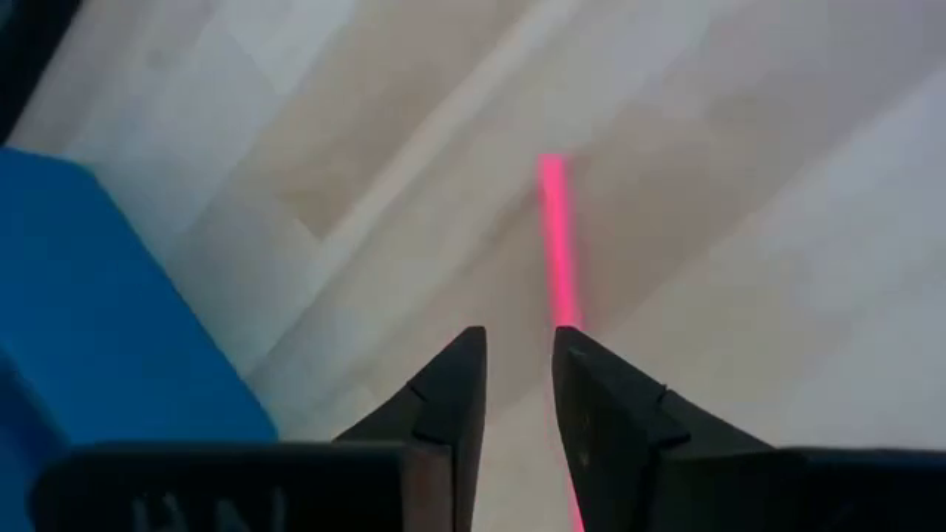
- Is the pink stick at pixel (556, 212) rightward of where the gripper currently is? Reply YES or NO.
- YES.
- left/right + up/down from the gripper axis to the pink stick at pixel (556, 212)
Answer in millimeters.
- 15mm right; 21mm up.
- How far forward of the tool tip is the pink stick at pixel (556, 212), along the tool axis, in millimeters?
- Roughly 53mm.
